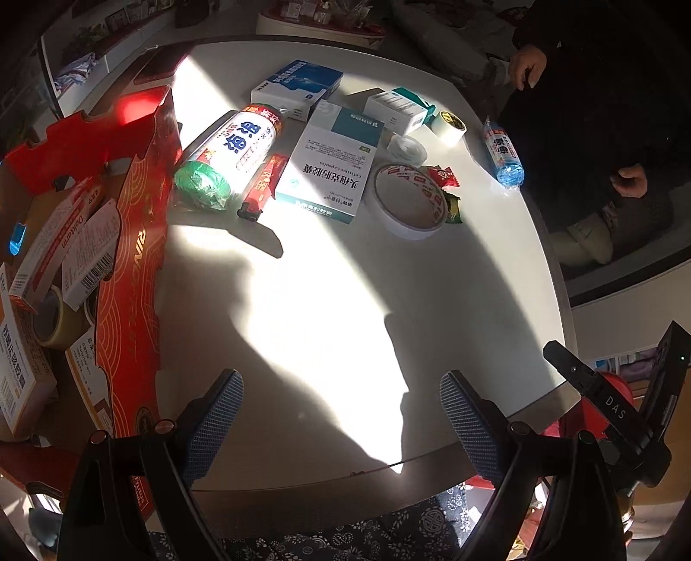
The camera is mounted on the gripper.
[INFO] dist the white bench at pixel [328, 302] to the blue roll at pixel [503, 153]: 34.7 centimeters
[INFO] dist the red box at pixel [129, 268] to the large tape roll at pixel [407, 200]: 24.7 centimeters
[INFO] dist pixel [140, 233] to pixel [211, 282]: 6.9 centimeters
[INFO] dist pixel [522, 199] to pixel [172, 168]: 46.6 centimeters
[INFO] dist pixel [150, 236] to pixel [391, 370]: 20.6 centimeters
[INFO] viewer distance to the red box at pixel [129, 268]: 11.4 centimeters
